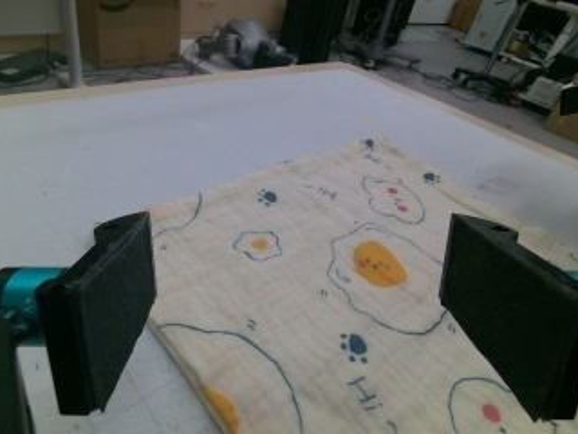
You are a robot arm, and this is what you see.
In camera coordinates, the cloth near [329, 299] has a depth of 0.214m.
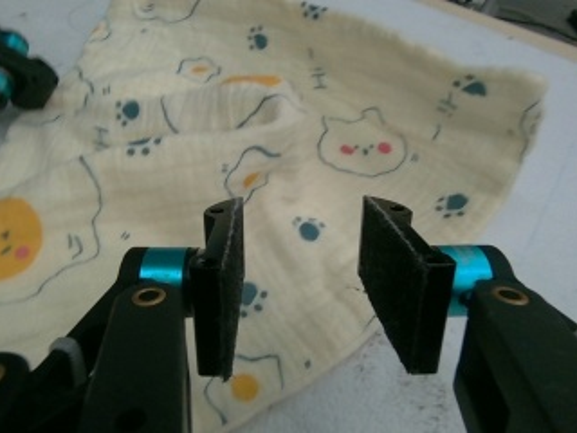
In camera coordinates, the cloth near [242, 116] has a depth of 0.205m.
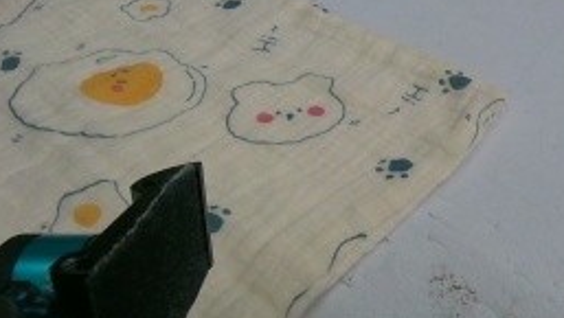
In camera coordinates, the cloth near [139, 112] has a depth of 0.239m.
